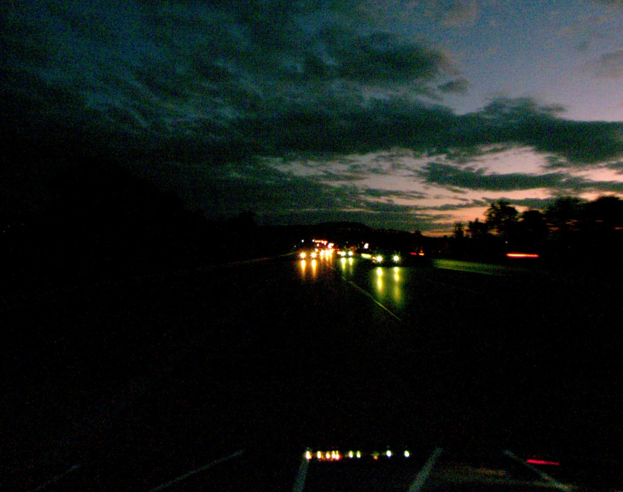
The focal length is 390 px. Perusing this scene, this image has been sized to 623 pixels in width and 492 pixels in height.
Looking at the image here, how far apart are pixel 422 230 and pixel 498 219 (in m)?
33.9

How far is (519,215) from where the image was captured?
62145 millimetres

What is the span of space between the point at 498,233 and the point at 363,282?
5911 cm

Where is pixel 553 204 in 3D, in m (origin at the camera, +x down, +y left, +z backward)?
(-5.32, -33.16, -48.88)

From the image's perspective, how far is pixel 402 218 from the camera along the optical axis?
1629 inches

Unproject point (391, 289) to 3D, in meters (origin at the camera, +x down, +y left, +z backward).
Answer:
(1.75, -3.82, -15.30)

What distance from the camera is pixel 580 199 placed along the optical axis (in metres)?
46.5

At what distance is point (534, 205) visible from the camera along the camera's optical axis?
5579cm

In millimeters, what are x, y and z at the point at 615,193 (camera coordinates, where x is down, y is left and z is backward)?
(-5661, -35009, -41228)

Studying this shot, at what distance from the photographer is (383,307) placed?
1058cm

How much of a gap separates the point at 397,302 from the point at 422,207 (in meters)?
30.9

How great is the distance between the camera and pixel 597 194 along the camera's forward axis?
139 feet

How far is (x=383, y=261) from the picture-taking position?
37.1 meters

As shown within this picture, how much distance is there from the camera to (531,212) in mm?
56050

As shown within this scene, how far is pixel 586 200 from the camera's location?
45448mm
